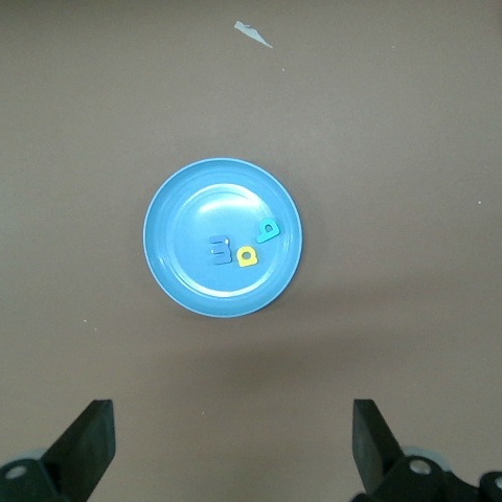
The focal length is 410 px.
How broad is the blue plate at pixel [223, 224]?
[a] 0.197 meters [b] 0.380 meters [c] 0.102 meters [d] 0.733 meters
a
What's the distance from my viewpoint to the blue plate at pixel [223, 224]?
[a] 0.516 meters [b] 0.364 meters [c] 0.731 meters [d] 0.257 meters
a
